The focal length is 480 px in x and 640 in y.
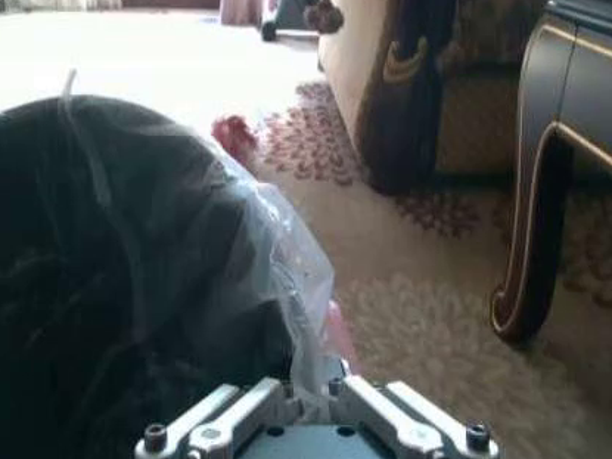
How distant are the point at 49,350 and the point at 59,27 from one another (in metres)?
3.10

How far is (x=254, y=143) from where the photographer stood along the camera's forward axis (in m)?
1.36

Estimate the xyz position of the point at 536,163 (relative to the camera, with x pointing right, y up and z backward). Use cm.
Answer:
(35.9, 7.8, -77.5)

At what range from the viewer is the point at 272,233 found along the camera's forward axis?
0.20 m

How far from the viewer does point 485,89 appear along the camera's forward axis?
123.6 centimetres

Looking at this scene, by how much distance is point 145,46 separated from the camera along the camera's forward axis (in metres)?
2.50

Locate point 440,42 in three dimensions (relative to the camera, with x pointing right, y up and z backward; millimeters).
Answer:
(322, 339, -1176)

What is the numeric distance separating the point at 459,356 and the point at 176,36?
92.04 inches

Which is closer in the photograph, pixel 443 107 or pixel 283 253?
pixel 283 253

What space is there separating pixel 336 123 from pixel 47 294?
1552 millimetres

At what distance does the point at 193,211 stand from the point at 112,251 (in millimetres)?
41

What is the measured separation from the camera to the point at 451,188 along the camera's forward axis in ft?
4.46

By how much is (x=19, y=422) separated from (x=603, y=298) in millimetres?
1069

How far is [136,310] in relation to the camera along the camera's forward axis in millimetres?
215

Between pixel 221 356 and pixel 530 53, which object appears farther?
pixel 530 53

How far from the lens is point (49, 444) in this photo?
0.22 metres

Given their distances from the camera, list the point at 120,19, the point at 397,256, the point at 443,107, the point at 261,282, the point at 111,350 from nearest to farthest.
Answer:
the point at 261,282 < the point at 111,350 < the point at 397,256 < the point at 443,107 < the point at 120,19

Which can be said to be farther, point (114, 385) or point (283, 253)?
point (114, 385)

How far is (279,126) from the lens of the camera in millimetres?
1668

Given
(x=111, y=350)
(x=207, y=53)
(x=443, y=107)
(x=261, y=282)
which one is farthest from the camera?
(x=207, y=53)

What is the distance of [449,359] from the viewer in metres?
0.84

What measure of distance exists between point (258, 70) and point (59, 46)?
3.595 ft

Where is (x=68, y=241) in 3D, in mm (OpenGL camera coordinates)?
(-107, -4, -210)
